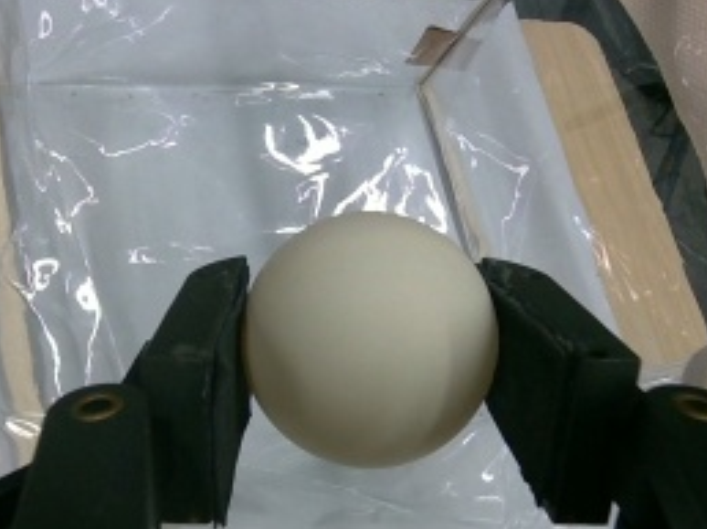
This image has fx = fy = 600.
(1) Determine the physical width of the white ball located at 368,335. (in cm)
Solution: For the white ball located at 368,335, the width is 3.7 cm.
